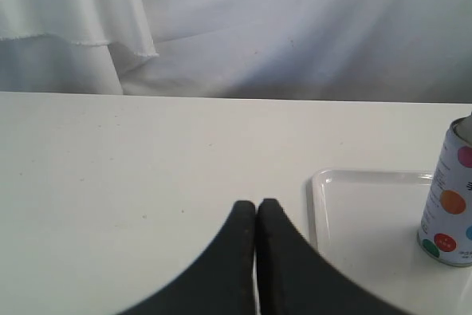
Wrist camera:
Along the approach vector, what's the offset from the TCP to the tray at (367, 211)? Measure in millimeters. 287 mm
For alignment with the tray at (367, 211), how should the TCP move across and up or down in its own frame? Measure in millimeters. right by 128 mm / down by 162 mm
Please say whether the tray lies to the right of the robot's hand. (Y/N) Y
